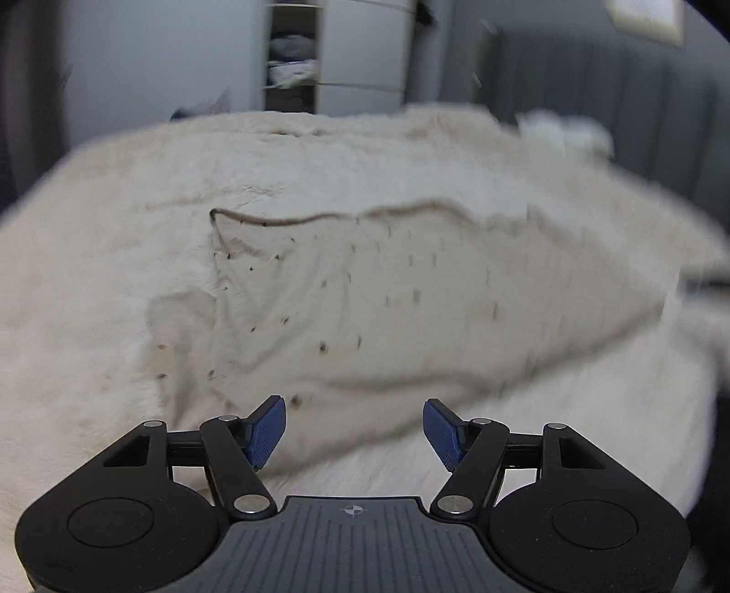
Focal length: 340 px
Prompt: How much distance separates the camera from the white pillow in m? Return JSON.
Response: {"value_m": 0.965}

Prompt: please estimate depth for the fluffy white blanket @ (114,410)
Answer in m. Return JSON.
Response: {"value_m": 0.200}

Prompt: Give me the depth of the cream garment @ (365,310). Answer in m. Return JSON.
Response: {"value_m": 0.310}

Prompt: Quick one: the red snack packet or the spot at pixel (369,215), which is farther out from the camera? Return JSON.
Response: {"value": null}

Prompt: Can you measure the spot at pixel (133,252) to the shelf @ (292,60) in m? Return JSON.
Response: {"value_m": 2.079}

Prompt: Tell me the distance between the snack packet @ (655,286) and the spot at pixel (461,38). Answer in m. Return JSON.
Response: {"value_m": null}

